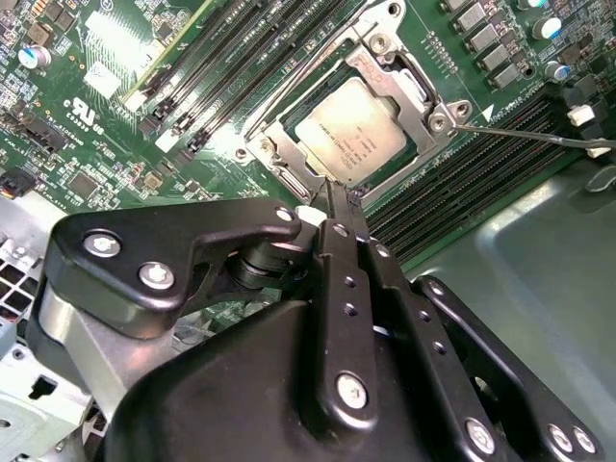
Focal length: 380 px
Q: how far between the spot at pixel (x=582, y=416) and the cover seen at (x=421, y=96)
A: ~13.5 cm
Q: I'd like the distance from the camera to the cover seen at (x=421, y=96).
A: ~16.8 cm
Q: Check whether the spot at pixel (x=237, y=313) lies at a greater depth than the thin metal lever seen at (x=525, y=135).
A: yes
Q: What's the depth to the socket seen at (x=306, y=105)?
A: ~17.5 cm
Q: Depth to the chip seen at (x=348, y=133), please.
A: ~17.8 cm
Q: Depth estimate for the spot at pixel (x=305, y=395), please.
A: ~6.4 cm
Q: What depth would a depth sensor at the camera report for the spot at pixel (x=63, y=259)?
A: ~6.5 cm
